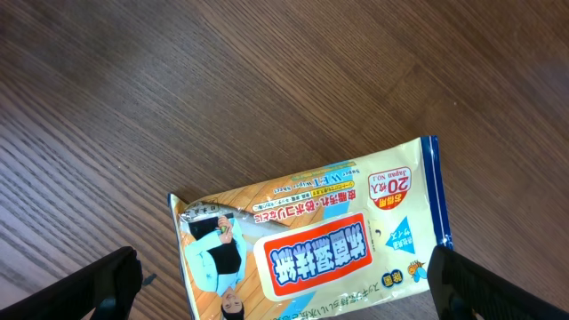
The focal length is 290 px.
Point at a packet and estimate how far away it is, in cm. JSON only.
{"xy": [307, 244], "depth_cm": 21.4}
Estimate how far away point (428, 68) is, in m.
0.257
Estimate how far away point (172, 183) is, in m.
0.229
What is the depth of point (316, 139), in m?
0.245
